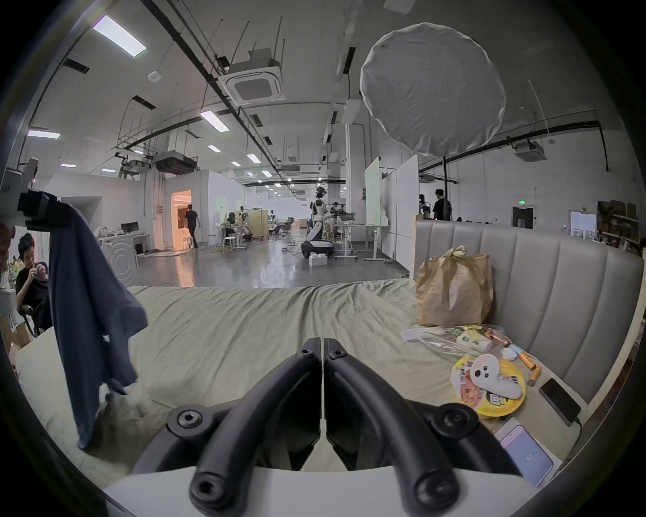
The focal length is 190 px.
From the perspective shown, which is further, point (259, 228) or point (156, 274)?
point (259, 228)

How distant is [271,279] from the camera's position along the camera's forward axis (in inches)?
111.93

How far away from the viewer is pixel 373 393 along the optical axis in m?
0.06

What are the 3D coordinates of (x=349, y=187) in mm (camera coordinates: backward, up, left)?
(-5618, 2215, -823)

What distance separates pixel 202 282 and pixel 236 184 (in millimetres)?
5784

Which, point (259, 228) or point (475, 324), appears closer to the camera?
point (475, 324)

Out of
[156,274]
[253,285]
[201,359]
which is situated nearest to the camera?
[201,359]

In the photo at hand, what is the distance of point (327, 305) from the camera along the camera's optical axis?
2.561 feet

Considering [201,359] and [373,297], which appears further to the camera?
[373,297]

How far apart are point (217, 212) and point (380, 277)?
20.809 feet

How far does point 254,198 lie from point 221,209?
1.36 metres

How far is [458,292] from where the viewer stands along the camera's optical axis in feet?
1.61

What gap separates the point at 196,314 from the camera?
660 millimetres

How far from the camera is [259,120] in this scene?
216.43 inches

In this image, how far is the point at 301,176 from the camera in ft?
23.87

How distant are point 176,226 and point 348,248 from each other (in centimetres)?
644.0

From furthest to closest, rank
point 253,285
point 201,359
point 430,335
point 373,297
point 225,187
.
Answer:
point 225,187, point 253,285, point 373,297, point 430,335, point 201,359

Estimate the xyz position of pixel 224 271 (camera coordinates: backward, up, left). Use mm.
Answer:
(-3320, -244, 1871)

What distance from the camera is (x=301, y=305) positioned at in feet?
2.57

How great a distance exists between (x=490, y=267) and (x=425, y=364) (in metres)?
0.37

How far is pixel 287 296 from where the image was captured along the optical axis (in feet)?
2.88

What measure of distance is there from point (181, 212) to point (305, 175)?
519.0 cm

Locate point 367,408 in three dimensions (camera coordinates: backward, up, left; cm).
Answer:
(-5.4, -5.3, -1.6)
